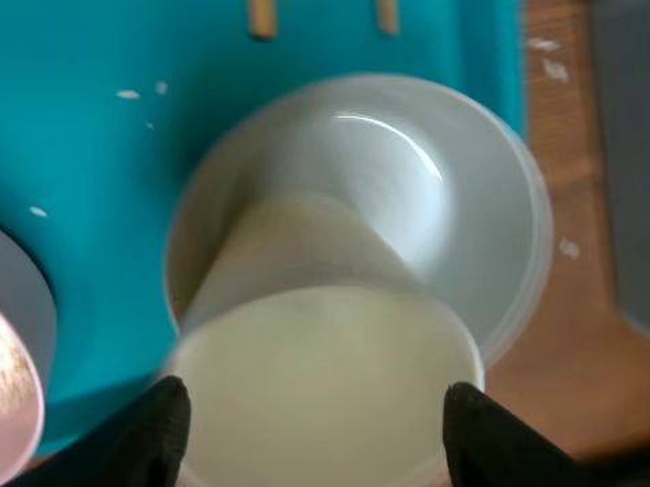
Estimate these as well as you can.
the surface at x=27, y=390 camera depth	158 millimeters
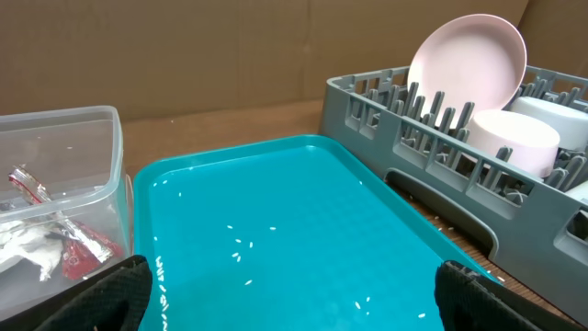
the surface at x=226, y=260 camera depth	295 millimeters
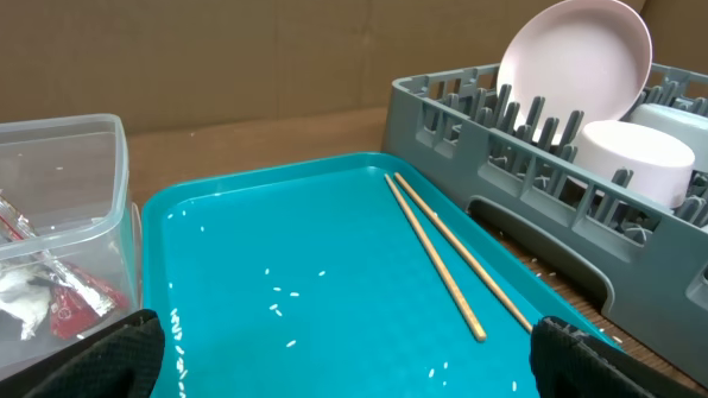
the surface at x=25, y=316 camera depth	226 millimeters
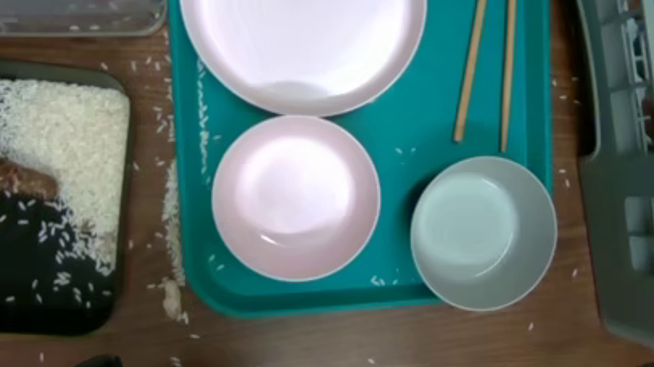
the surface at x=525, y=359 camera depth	446 millimeters
